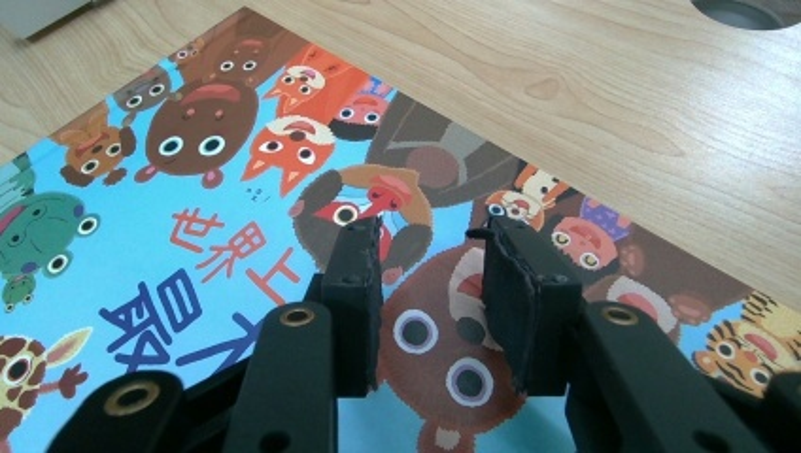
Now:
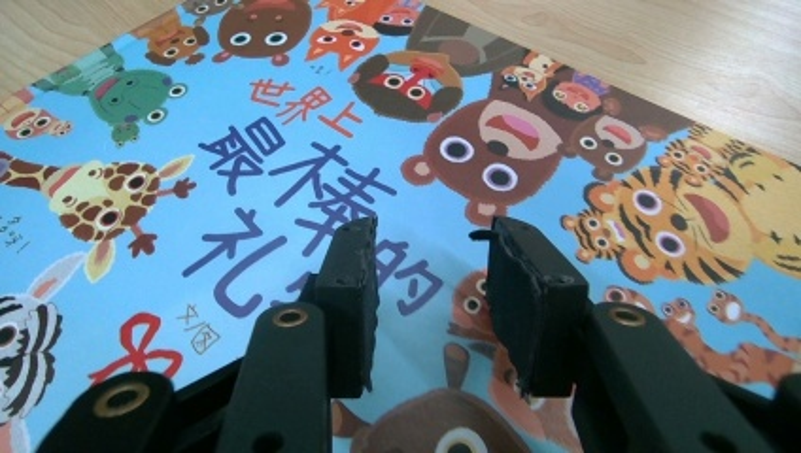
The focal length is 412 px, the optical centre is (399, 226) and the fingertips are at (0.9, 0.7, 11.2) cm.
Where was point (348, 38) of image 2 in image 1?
[297, 145]
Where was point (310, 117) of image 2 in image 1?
[237, 272]
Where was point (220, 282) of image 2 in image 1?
out of view
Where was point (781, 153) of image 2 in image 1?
out of view
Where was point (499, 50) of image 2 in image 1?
[486, 162]
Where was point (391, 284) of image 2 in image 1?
out of view
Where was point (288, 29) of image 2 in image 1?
[227, 130]
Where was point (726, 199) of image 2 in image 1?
out of view
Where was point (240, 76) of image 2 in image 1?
[163, 204]
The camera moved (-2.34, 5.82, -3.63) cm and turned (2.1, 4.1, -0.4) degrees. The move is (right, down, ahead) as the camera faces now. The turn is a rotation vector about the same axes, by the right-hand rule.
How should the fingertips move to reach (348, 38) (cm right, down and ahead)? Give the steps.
Match in image 1: (297, 145)
Lens distortion: small
Without the rotation = (297, 145) rotated by (-2.1, -4.1, 0.4) degrees = (266, 158)
Parallax in y = 158 - 38 = 120 px
Pixels from centre = 158 - 226 = -68 px
Depth = (focal length · move down - pixels from centre · move ahead) / parallax = (412 · 5.82 - (-68) · (-3.63)) / 120 = (2397.84 - 246.84) / 120 = 2151 / 120 = 17.9 cm
Right of the camera = (x - centre x) · depth / focal length = (348 - 399) · 17.9 / 412 = -2.2 cm
Down from the camera = (y - centre y) · depth / focal length = (38 - 226) · 17.9 / 412 = -8.2 cm
Offset = (right, down, depth) - fingertips = (-2.2, -8.2, 17.9) - (0.9, 0.7, 11.2) = (-3.1, -8.9, 6.7) cm
Is that point where the fingertips would close? no
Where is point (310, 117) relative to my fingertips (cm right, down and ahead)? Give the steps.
Match in image 1: (237, 272)
Lens distortion: small
Without the rotation = (237, 272) rotated by (-2.1, -4.1, 0.4) degrees = (201, 288)
Parallax in y = 288 - 117 = 171 px
Pixels from centre = 288 - 226 = 62 px
Depth = (focal length · move down - pixels from centre · move ahead) / parallax = (412 · 5.82 - 62 · (-3.63)) / 171 = (2397.84 - (-225.06)) / 171 = 2622.9 / 171 = 15.3 cm
Right of the camera = (x - centre x) · depth / focal length = (310 - 399) · 15.3 / 412 = -3.3 cm
Down from the camera = (y - centre y) · depth / focal length = (117 - 226) · 15.3 / 412 = -4.0 cm
Offset = (right, down, depth) - fingertips = (-3.3, -4.0, 15.3) - (0.9, 0.7, 11.2) = (-4.2, -4.7, 4.1) cm
Is that point where the fingertips would close? no
